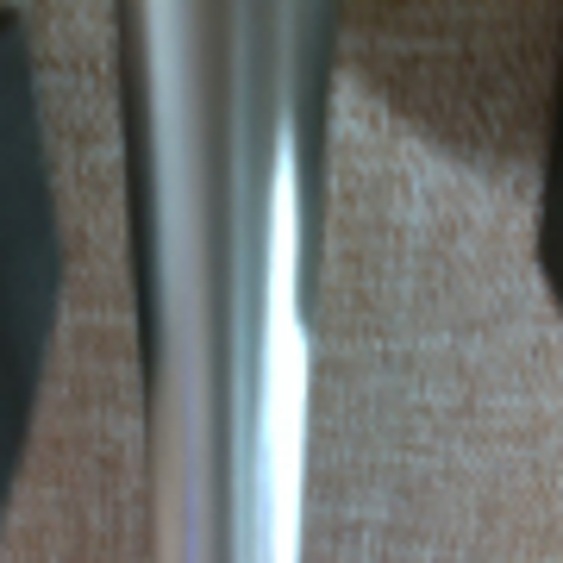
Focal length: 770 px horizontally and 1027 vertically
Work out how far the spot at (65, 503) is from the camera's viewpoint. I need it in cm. Around 9.8 centimetres
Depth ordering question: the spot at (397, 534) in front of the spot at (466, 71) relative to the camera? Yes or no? No
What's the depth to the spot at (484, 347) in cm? Around 8.8 centimetres
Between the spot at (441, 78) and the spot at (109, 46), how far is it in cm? Around 3.2 centimetres
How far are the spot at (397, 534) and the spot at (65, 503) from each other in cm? Around 4.3 centimetres
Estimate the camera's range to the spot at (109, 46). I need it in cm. Around 7.5 centimetres
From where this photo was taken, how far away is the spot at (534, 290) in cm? Around 8.5 centimetres
